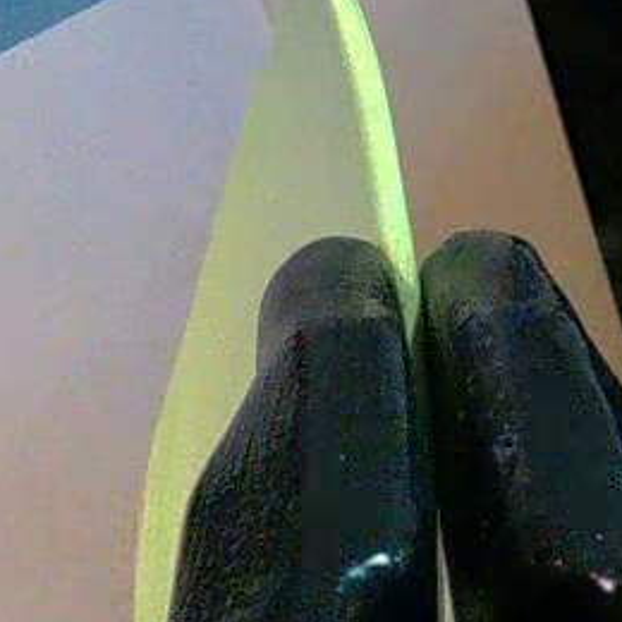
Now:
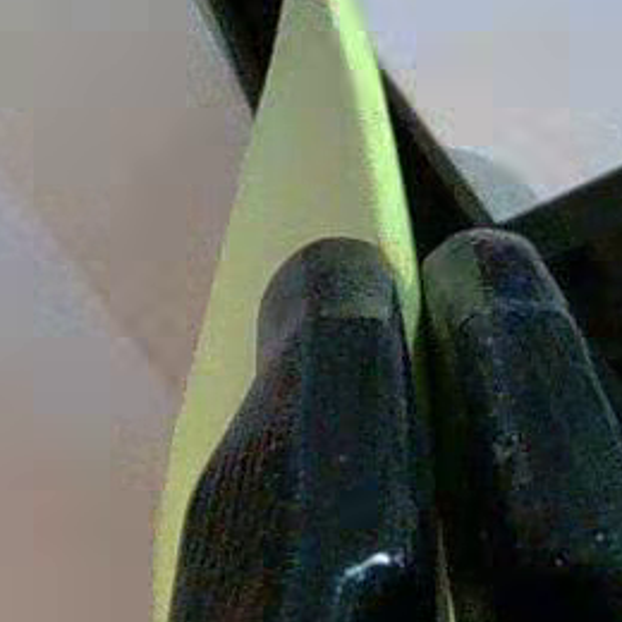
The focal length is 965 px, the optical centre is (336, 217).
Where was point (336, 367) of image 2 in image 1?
on the gripper
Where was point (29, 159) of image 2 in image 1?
out of view
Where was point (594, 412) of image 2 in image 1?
on the gripper
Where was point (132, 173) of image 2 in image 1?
[389, 16]
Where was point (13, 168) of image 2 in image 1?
[273, 5]
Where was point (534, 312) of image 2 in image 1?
on the gripper
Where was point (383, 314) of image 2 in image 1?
on the gripper
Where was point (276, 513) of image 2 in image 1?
on the gripper
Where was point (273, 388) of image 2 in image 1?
on the gripper
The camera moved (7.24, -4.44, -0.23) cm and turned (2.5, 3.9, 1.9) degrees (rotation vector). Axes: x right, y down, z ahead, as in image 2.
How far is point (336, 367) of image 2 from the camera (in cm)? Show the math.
In image 1: it moves with the camera, so can't triangulate
Depth: about 7.1 cm
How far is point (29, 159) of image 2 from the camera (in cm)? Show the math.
In image 1: out of view, so can't triangulate
Depth: about 36.7 cm
